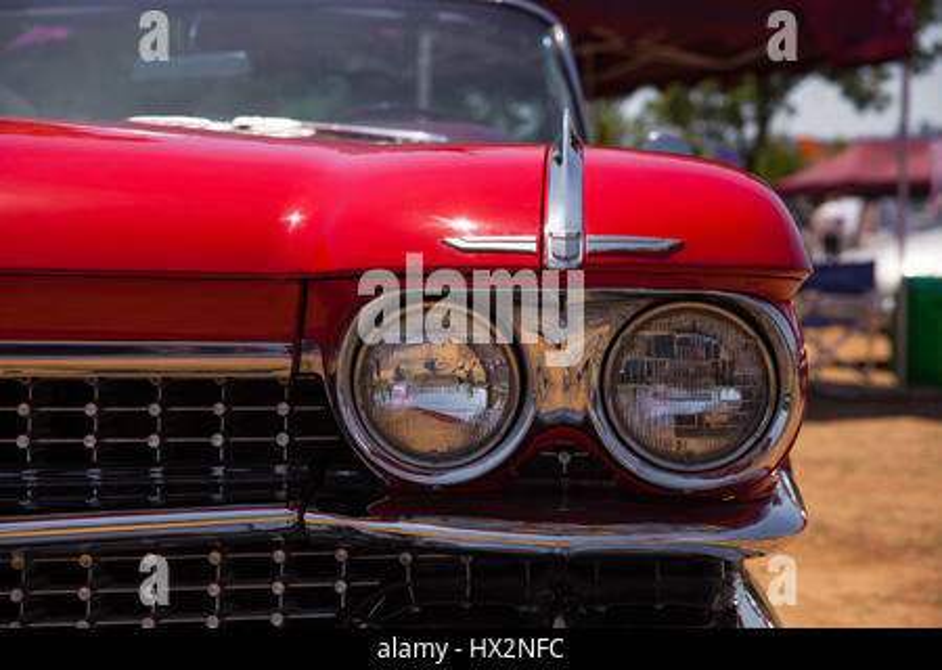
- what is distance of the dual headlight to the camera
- 4.3 feet
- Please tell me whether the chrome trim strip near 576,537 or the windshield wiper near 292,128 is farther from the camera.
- the windshield wiper
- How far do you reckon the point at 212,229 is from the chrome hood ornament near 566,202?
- 1.0 feet
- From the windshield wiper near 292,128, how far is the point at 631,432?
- 2.4 feet
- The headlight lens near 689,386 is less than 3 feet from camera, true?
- no
